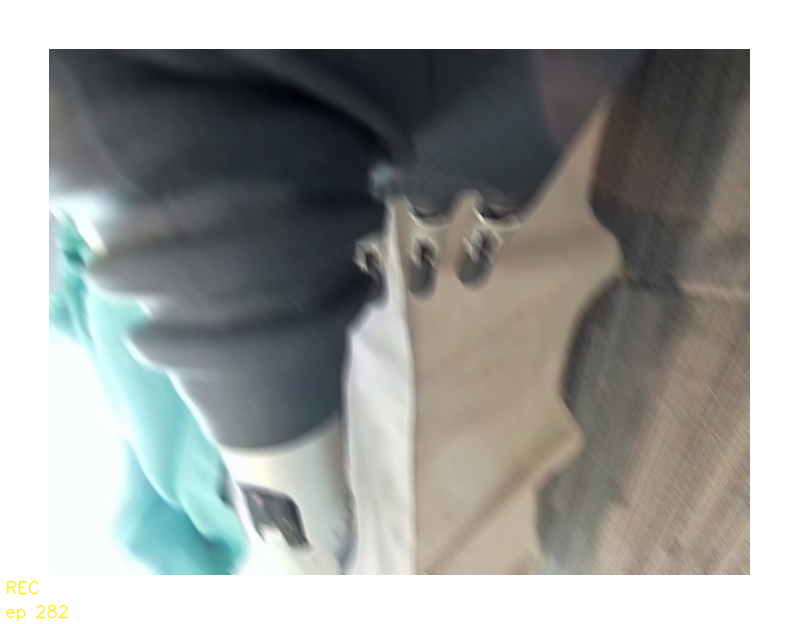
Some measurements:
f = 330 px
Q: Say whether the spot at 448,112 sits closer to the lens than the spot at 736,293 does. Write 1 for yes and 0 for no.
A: 1
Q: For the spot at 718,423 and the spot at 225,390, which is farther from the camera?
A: It would be the spot at 718,423.
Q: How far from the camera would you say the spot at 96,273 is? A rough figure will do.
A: It's roughly 2 in from the lens.
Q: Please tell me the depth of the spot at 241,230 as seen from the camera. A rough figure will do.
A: It's 2 in away.
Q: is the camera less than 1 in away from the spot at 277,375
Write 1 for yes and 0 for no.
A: 0
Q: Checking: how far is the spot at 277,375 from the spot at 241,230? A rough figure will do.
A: 1 in
